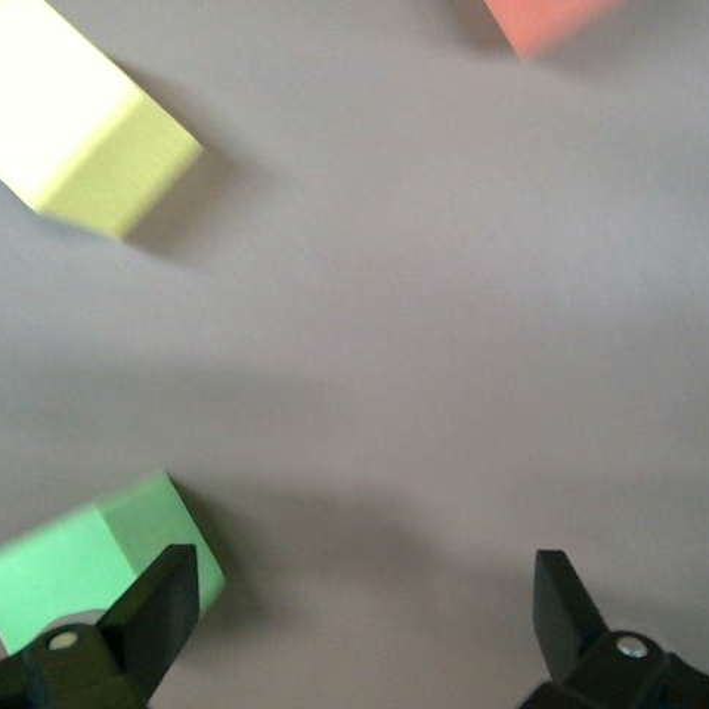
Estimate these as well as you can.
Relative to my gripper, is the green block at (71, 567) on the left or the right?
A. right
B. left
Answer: B.
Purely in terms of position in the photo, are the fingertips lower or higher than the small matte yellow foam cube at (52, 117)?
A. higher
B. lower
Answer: B.
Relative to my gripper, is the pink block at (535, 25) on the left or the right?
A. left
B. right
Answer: B.
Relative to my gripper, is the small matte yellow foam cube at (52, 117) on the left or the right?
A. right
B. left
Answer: B.
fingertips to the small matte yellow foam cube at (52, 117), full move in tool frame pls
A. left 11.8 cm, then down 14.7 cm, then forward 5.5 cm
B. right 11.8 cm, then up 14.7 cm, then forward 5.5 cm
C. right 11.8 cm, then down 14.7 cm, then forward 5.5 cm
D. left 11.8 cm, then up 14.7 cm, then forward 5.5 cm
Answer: D.
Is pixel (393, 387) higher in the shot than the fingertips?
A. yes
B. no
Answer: A.
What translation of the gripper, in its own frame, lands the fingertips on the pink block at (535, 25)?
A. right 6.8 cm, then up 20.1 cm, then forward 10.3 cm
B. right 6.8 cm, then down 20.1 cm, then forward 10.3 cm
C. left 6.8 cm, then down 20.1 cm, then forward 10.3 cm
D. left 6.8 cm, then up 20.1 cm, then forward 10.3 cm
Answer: A.
